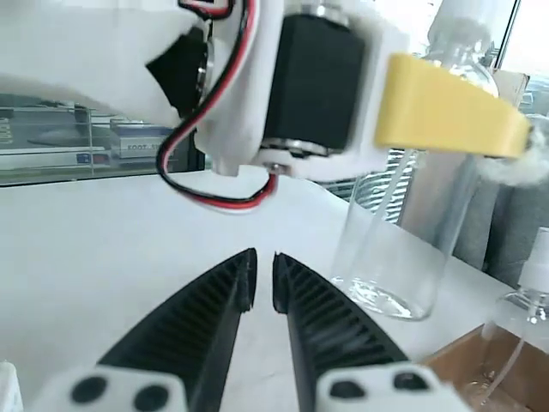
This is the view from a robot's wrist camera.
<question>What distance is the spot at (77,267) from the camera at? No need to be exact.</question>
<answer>~40 centimetres.</answer>
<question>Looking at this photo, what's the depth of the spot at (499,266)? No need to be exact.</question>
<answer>~53 centimetres.</answer>
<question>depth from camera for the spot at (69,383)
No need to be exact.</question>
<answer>~7 centimetres.</answer>
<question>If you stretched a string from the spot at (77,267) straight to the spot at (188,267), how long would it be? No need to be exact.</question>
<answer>~11 centimetres.</answer>
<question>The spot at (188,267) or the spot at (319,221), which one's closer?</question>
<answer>The spot at (188,267).</answer>
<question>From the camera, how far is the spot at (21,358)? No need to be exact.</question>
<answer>~28 centimetres.</answer>
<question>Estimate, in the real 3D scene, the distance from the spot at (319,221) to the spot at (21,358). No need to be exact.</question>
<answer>~41 centimetres.</answer>
